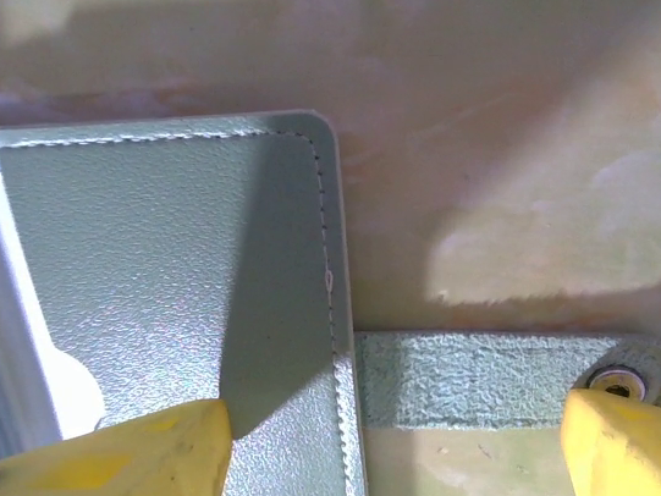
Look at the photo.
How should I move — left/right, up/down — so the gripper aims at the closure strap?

Right: 1.7 cm, up: 0.6 cm

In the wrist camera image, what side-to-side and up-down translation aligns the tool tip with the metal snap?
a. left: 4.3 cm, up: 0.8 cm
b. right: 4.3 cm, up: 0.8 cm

b

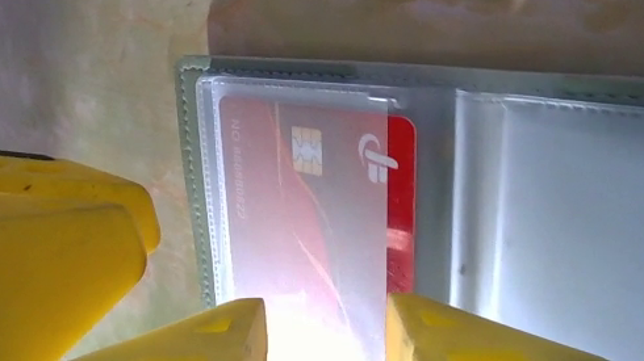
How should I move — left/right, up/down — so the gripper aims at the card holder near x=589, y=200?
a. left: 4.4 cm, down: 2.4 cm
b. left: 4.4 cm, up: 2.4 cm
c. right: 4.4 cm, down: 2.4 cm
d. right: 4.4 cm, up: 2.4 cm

d

